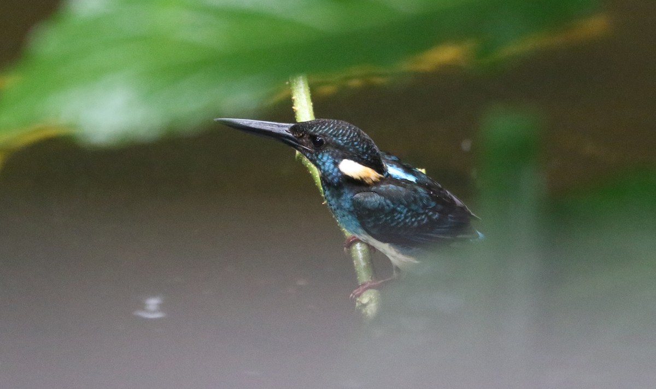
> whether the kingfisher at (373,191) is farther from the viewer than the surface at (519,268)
yes
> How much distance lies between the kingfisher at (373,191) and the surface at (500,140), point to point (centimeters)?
27.9 cm
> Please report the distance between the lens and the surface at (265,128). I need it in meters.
0.447 m
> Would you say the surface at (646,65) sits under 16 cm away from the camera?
no
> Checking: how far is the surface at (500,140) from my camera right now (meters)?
0.211 m
